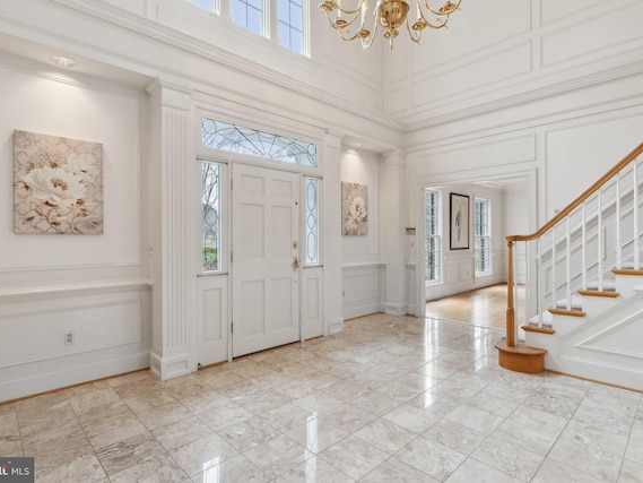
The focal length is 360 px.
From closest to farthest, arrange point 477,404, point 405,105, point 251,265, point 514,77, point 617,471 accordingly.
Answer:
point 617,471
point 477,404
point 251,265
point 514,77
point 405,105

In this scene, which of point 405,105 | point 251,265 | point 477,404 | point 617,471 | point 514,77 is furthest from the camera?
point 405,105

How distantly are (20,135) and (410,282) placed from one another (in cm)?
569

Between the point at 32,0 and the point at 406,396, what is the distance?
457 cm

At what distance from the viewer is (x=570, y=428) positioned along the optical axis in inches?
106

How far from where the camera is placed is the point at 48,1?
2975 millimetres

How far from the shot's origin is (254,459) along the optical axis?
2.32 metres

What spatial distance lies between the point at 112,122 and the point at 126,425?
112 inches

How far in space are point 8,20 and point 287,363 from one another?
3970 mm

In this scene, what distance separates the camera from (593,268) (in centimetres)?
448

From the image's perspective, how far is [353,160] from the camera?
246 inches

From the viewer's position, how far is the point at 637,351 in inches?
131

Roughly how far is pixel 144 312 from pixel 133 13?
2.99 metres

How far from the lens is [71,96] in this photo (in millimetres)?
3440

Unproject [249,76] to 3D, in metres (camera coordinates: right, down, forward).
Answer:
(-0.86, -1.96, 4.29)

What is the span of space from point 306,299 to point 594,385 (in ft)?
10.6

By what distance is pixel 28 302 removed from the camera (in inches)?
126

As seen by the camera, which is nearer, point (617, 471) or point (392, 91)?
point (617, 471)

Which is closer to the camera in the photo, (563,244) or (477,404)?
(477,404)

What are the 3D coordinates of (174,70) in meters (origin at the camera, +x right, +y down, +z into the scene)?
(-1.50, -1.74, 3.68)

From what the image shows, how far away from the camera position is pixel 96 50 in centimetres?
322

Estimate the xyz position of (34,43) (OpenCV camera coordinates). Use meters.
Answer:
(-2.36, -1.63, 2.95)

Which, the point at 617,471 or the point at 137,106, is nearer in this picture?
the point at 617,471
